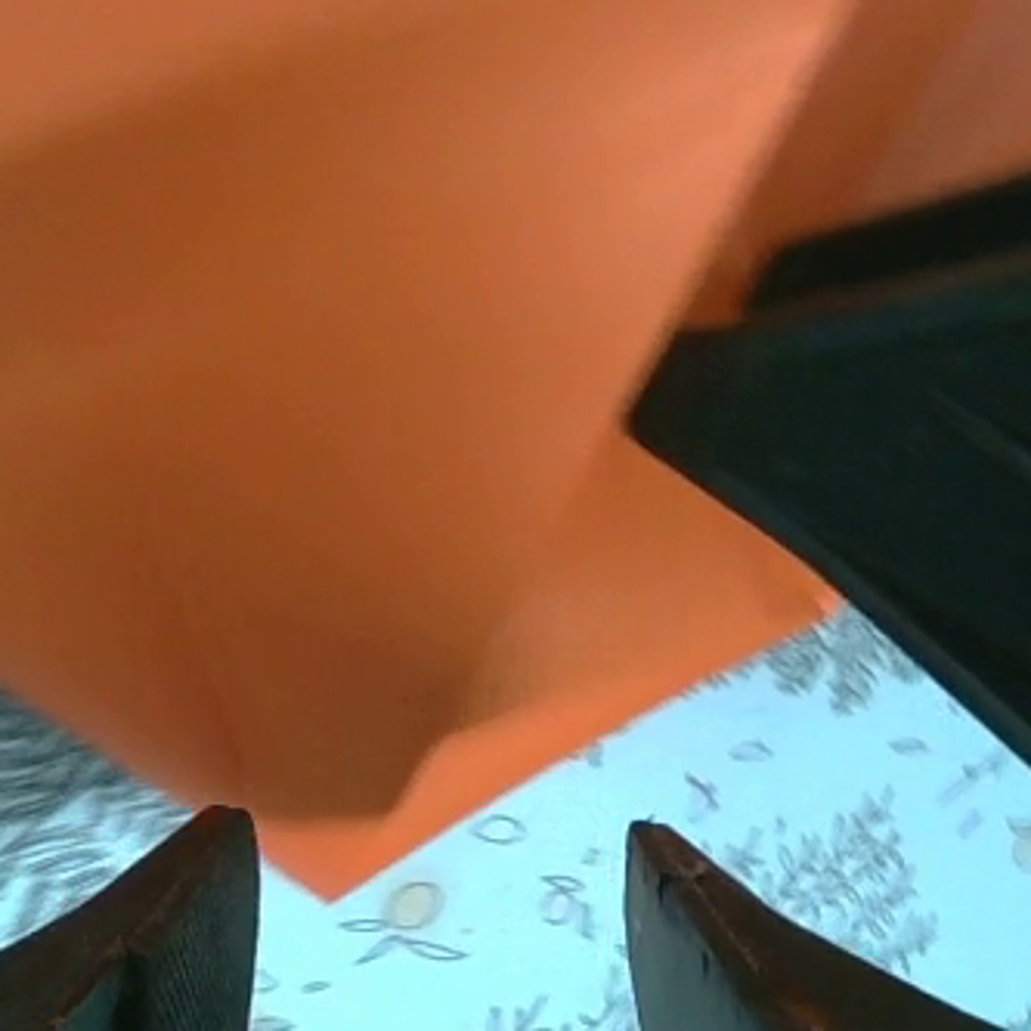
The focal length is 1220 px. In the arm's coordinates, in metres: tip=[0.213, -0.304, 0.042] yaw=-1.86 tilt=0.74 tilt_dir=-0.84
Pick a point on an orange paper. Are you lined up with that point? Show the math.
Orange paper: pixel (181, 311)
Spot straight below the gripper: (356, 775)
Gap right in the image ~ -0.022 m
Gap up in the image ~ 0.063 m
Image right, in the arm's axes = (cos(yaw), sin(yaw)) = (cos(-1.86), sin(-1.86)) = (-0.285, -0.958)
Image up, in the arm's axes = (-sin(yaw), cos(yaw)) = (0.958, -0.285)
Move = gap right * image right + gap up * image up = -0.022 * (-0.285, -0.958) + 0.063 * (0.958, -0.285) = (0.067, 0.003) m
New position = tip + move = (0.213, -0.304) + (0.067, 0.003) = (0.280, -0.301) m
Distance to move = sqrt(0.067**2 + 0.003**2) = 0.067 m
Lined up (within 0.02 m)? 0.067 >= 0.02, so no
